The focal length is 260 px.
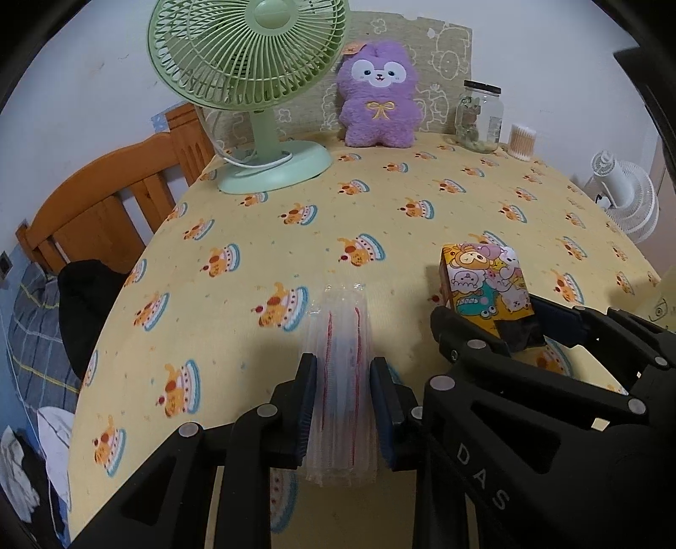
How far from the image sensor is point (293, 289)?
178 millimetres

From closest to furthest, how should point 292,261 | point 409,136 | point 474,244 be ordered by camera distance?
point 474,244 → point 292,261 → point 409,136

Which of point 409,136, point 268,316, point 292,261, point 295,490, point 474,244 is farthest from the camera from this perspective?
point 409,136

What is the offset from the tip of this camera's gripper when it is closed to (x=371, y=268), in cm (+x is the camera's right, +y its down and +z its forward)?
(2.2, -5.4, 5.6)

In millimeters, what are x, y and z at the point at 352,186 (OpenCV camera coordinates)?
(13, -126, 281)

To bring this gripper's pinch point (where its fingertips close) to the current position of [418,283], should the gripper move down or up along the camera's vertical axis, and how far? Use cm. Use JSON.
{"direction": "up", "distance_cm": 4.3}

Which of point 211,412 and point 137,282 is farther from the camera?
point 137,282

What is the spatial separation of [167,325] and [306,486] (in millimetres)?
147

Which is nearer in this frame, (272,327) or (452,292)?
(452,292)

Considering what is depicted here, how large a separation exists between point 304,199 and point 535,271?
0.777ft

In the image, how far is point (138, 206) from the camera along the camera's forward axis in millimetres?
471

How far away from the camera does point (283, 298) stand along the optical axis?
0.567ft

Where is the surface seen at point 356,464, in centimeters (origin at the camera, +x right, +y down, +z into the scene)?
(0.6, 6.8, 8.9)

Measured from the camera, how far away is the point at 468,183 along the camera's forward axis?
280 millimetres

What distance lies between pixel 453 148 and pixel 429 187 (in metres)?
0.204

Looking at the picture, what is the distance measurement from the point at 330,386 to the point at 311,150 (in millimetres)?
336

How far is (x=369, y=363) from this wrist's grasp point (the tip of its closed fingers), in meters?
0.022

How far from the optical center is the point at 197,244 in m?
0.227

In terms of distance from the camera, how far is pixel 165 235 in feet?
0.818

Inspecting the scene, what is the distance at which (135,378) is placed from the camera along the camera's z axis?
0.133m

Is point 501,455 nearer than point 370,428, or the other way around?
point 501,455

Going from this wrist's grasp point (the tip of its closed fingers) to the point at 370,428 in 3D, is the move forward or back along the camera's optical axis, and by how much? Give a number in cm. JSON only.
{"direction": "back", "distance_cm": 3.2}

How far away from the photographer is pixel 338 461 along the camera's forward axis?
0.292 ft

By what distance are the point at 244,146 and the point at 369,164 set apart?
0.648 ft

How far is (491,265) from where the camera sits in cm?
13.1

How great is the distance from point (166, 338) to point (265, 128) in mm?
287

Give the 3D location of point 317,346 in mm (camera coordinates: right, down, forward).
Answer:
(-11, 24, 120)
